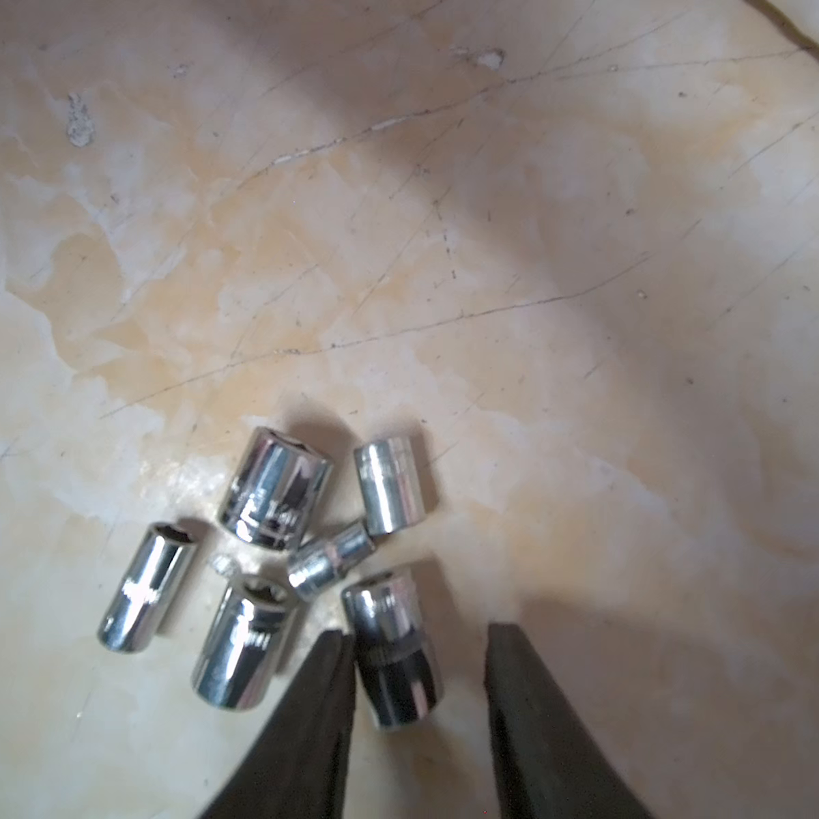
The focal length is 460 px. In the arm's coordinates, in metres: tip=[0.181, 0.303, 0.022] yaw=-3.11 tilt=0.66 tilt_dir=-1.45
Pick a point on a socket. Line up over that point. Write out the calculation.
Socket: at (392, 661)
Where the gripper would land: (416, 659)
Error right in the image ≈ -0.005 m
Error up in the image ≈ 0.000 m
Image right, in the arm's axes = (cos(yaw), sin(yaw)) = (cos(-3.11), sin(-3.11)) = (-1.000, -0.032)
Image up, in the arm's axes = (-sin(yaw), cos(yaw)) = (0.032, -1.000)
Move = error right * image right + error up * image up = -0.005 * (-1.000, -0.032) + 0.000 * (0.032, -1.000) = (0.005, 0.000) m
New position = tip + move = (0.181, 0.303) + (0.005, 0.000) = (0.186, 0.303) m
Length of the move = sqrt(0.005^2 + 0.000^2) = 0.005 m
Lined up to begin with (within 0.02 m)? 0.005 < 0.02, so yes
